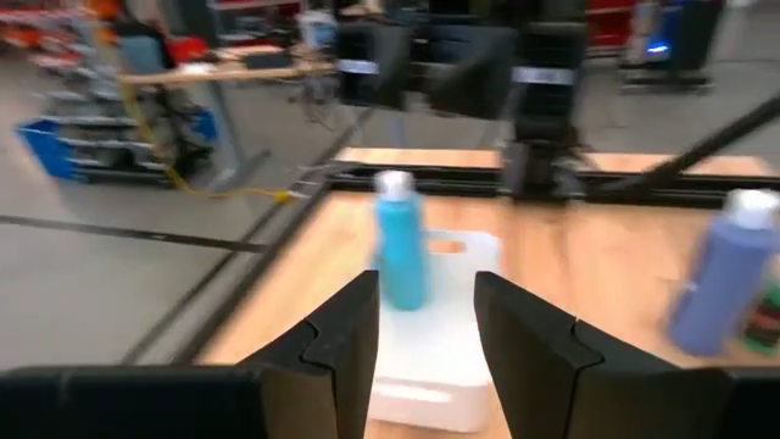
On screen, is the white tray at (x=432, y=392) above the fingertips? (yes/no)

No.

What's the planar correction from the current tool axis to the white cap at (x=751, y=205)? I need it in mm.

To center the white cap at (x=751, y=205) on the tool axis, the gripper moves 270 millimeters to the right and 36 millimeters down.

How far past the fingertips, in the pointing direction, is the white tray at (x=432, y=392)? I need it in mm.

145 millimeters from the fingertips.

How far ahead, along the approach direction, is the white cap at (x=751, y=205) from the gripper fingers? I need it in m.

The white cap at (x=751, y=205): 0.197 meters.

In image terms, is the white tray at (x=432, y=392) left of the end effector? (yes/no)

No

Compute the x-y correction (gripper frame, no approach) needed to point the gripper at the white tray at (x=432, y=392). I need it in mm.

Go 19 millimeters to the right and 171 millimeters down.

